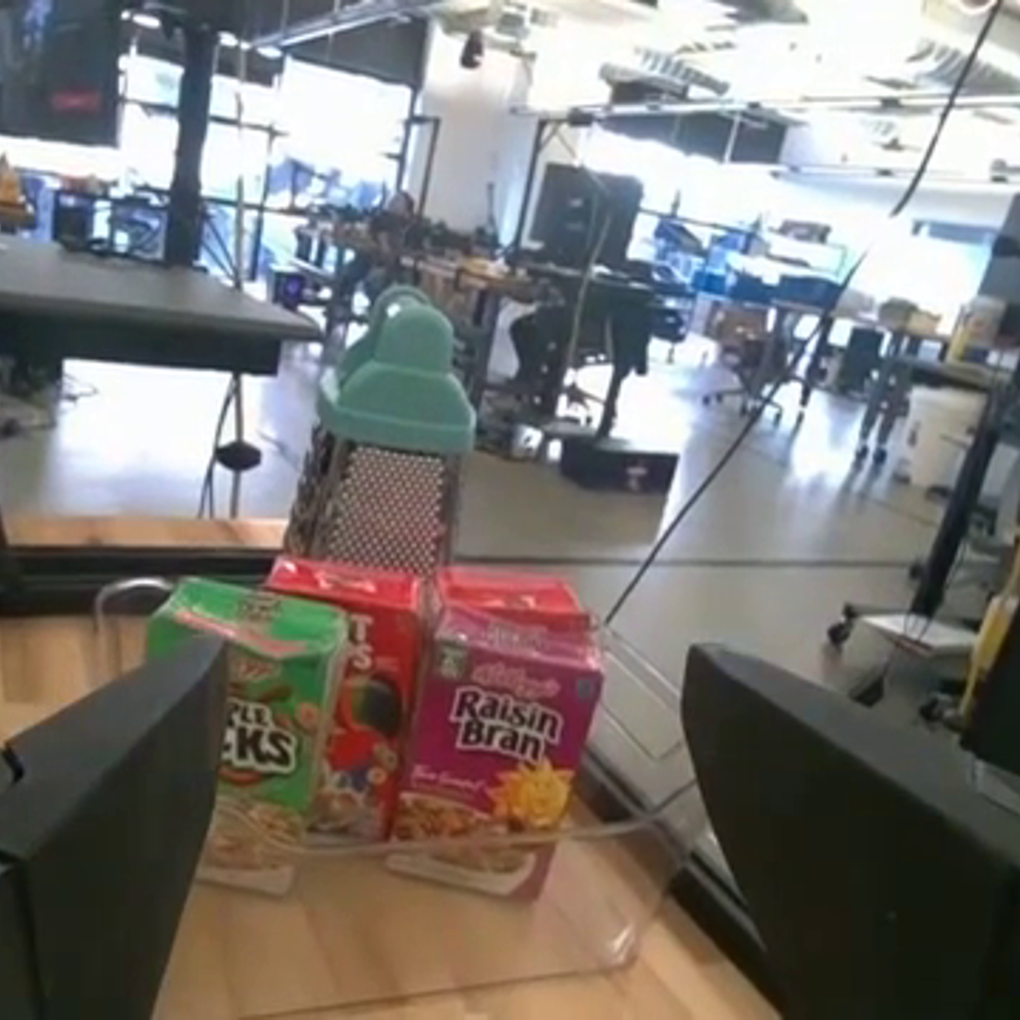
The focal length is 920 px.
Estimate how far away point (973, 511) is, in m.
2.99
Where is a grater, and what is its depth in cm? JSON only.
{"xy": [383, 463], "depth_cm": 47.0}
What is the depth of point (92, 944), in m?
0.07
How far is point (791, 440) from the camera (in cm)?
523.4
